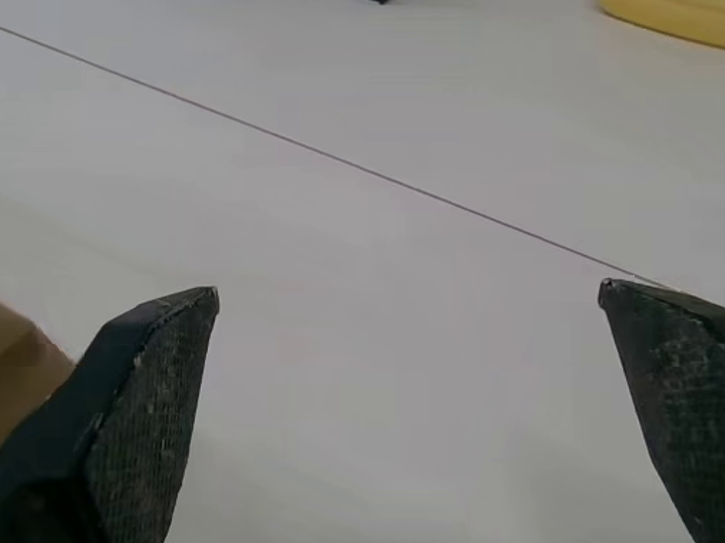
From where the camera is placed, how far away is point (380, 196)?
27.9 cm

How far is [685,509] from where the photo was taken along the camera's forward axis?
0.257ft

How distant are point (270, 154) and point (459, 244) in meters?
0.115

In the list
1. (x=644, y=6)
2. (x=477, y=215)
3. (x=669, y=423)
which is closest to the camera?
(x=669, y=423)

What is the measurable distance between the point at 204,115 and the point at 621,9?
0.353m

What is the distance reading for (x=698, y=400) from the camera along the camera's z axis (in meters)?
0.076

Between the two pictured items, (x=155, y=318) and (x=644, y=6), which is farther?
(x=644, y=6)

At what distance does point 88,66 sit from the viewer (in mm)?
363

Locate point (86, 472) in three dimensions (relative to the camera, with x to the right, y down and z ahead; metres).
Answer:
(-0.028, 0.020, 0.057)

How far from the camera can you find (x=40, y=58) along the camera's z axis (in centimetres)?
36.9

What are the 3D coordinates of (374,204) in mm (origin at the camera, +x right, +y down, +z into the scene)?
(6, -33, 274)

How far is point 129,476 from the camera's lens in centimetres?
6.7

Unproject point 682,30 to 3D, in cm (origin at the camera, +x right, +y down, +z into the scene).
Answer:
(24.9, -18.8, 43.4)

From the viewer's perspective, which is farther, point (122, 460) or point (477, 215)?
point (477, 215)

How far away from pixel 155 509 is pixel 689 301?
81 mm

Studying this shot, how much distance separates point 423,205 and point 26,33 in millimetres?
330

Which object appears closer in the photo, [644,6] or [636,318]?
[636,318]

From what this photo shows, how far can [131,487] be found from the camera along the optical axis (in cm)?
6.7

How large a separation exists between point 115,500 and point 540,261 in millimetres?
217

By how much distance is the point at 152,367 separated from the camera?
74 millimetres

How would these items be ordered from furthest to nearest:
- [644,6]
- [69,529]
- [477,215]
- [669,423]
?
[644,6], [477,215], [669,423], [69,529]

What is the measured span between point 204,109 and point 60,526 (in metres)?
0.307

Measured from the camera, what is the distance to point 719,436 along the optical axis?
0.236ft
